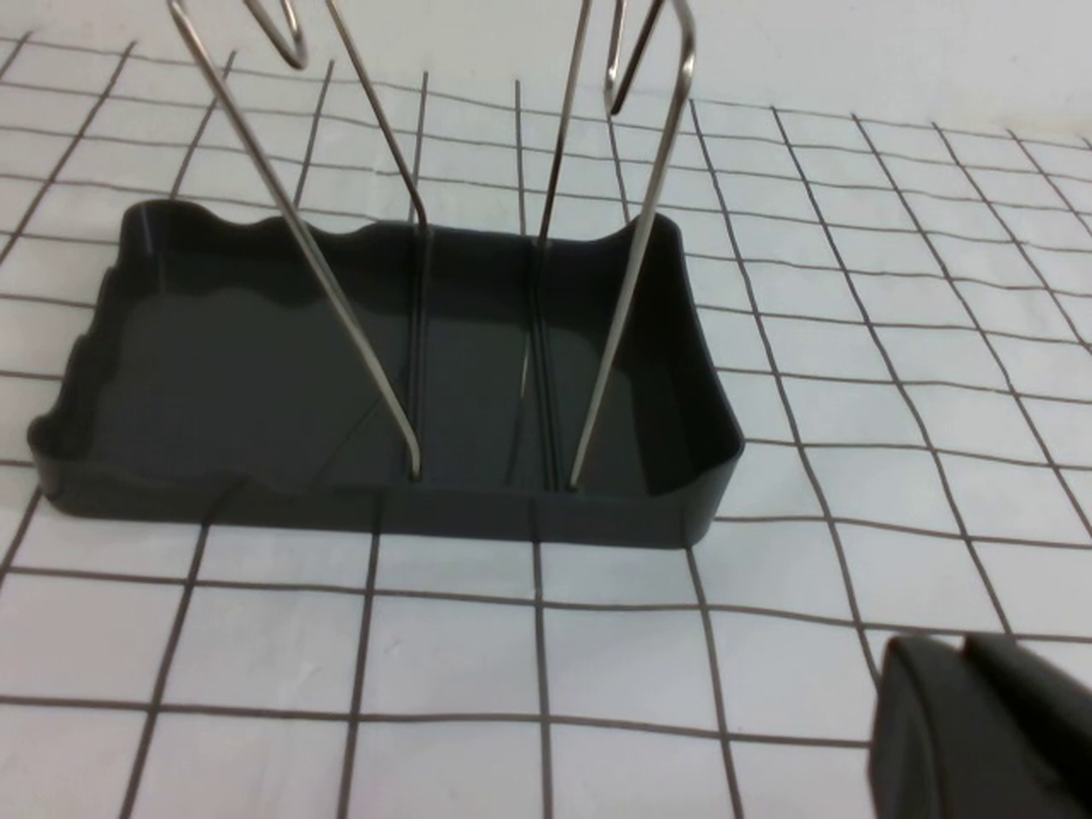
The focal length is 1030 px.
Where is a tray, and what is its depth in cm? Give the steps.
Location: (207, 377)
Endpoints: (70, 356), (721, 383)
Size in pixels = √((721 - 70)² + (383 - 356)²) = 652 px
Actual size ≈ 21.6 cm
Depth = focal length · actual size / size in pixels = 1030 · 21.6 / 652 = 34.1 cm
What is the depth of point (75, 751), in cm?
25.2
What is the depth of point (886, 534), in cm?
35.7
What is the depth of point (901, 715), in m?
0.107
